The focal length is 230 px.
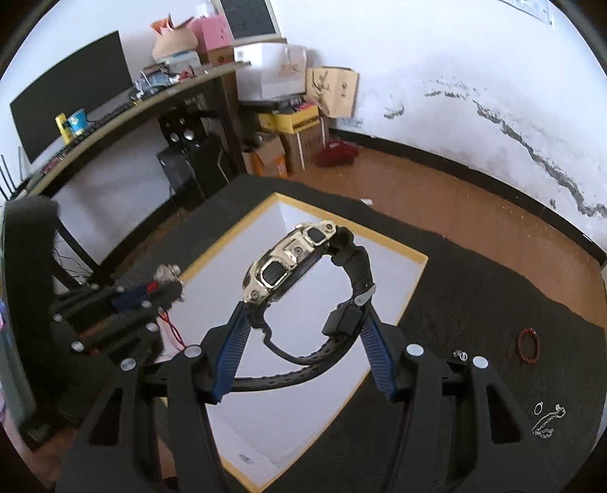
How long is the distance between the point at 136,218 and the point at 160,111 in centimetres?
80.6

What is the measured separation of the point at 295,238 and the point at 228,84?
4.430ft

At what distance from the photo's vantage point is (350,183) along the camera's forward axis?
1.288 meters

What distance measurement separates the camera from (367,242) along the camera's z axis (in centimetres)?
29.4

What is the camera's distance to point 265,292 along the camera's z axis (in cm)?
9.4

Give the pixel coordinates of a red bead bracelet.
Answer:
(528, 347)

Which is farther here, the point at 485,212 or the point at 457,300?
the point at 485,212

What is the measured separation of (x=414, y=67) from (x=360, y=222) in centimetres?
120.6

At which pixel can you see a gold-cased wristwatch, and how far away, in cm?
[288,262], 9.6 cm

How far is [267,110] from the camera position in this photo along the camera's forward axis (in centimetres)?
100.3

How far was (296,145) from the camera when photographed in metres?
1.258

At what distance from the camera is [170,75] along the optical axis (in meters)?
0.691

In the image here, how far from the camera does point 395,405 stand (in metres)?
0.231

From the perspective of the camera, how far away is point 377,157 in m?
1.448

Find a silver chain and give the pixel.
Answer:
(546, 419)

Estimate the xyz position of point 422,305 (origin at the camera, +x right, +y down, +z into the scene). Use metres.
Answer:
(0.181, 0.086, 0.317)

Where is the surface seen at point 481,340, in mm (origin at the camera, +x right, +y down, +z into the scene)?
(270, 140, 258)

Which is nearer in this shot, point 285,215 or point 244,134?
point 285,215

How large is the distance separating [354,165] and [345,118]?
0.336 m

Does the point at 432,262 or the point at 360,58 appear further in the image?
the point at 360,58
